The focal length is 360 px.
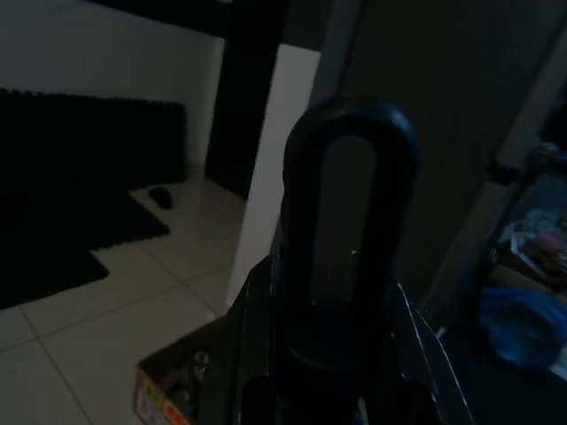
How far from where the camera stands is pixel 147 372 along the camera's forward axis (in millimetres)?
1052

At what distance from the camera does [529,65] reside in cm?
85.6

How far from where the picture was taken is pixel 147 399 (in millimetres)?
1012

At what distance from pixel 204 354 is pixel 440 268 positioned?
2.577 ft

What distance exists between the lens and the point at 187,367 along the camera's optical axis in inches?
45.45

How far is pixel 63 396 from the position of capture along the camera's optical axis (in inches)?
42.04

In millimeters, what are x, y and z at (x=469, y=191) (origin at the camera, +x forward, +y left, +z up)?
(946, -483, 53)

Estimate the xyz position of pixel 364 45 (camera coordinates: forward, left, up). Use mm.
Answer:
(1079, -236, 497)

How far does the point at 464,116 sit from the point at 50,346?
1461 mm

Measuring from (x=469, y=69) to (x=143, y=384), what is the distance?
47.67 inches

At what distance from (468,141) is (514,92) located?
0.148 meters

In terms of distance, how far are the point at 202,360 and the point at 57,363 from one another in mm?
466

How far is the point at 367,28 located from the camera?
42.02 inches

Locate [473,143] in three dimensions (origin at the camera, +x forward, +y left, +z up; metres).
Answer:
(0.932, -0.486, 0.175)

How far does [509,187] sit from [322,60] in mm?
619

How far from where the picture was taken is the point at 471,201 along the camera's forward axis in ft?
3.097

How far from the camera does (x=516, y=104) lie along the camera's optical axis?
0.876 metres

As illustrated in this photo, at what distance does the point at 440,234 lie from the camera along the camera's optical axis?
39.28 inches
